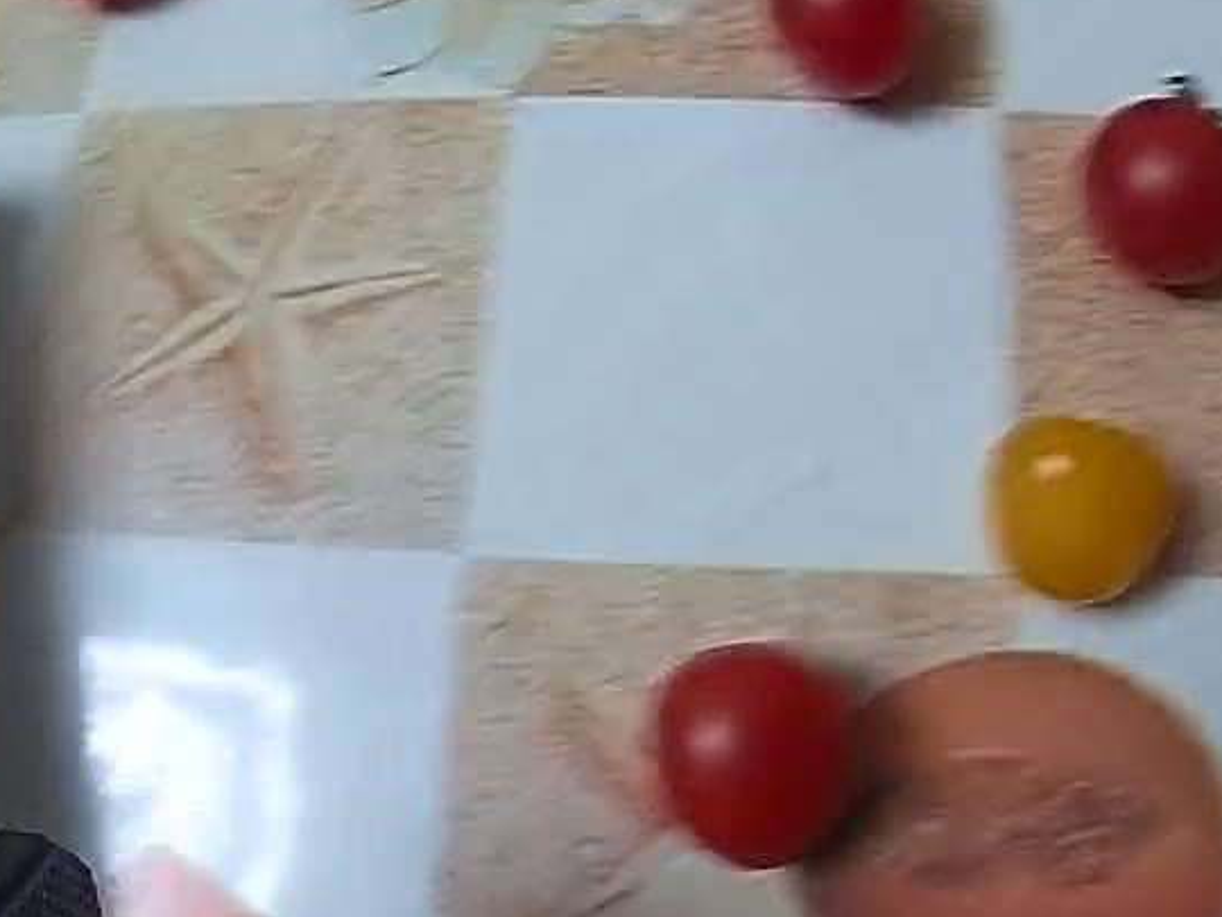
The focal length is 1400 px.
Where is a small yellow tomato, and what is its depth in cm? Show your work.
Pixel: (1080, 496)
Edge pixels: (1082, 420), (1082, 603)
Size in pixels = 603 − 420 = 183 px
Actual size ≈ 2.0 cm
Depth = focal length × actual size / size in pixels = 1400 × 2.0 / 183 = 15.3 cm
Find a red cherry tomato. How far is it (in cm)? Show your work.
Pixel: (752, 732)
Edge pixels: (750, 644), (750, 868)
Size in pixels = 868 − 644 = 224 px
Actual size ≈ 2.3 cm
Depth = focal length × actual size / size in pixels = 1400 × 2.3 / 224 = 14.4 cm
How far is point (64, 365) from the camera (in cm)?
17.1
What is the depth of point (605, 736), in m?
0.152
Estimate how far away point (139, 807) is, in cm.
15.1
